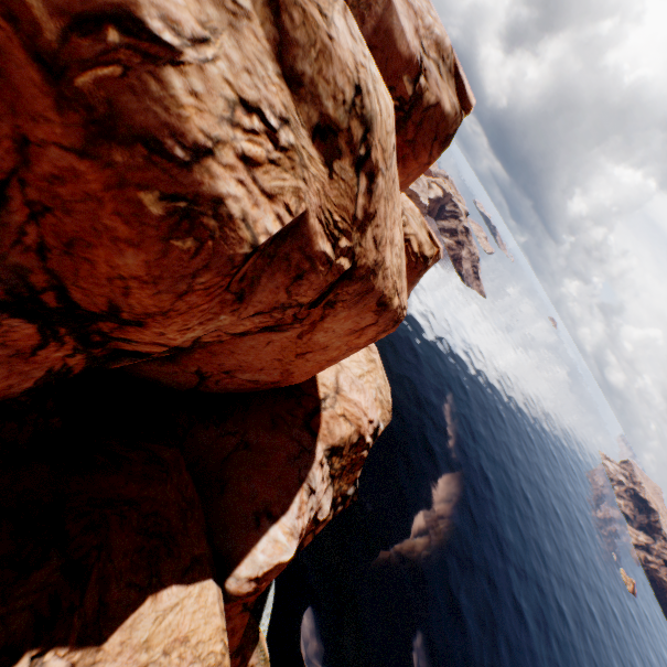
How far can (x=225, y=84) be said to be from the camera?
18.4ft

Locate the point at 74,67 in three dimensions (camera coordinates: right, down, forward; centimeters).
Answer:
(-318, -326, 430)

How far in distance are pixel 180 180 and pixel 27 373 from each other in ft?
17.1

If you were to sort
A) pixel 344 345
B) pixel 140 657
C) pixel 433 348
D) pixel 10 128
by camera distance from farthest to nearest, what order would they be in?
pixel 433 348 → pixel 344 345 → pixel 140 657 → pixel 10 128

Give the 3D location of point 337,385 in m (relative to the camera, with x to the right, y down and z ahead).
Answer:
(0.26, 3.02, 20.63)

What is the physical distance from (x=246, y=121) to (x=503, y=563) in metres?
73.1

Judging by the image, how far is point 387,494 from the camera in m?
44.3

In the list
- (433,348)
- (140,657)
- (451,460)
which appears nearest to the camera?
(140,657)

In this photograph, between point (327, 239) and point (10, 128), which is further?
point (327, 239)

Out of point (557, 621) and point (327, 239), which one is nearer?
point (327, 239)

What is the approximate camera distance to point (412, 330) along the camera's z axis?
7336cm

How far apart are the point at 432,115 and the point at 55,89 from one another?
15448 millimetres

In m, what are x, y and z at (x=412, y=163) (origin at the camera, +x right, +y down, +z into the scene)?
(3.77, -8.07, 16.66)

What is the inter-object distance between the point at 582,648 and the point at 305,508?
86.2 metres

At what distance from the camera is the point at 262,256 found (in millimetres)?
7454

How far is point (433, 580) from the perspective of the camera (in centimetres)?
4366

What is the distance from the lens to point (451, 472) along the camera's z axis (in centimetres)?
5901

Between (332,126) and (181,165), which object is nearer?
(181,165)

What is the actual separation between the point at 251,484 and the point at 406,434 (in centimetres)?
4126

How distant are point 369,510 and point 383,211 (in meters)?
38.4

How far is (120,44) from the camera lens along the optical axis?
4.50 m

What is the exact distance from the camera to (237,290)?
24.7 feet

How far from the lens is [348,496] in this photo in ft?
68.4
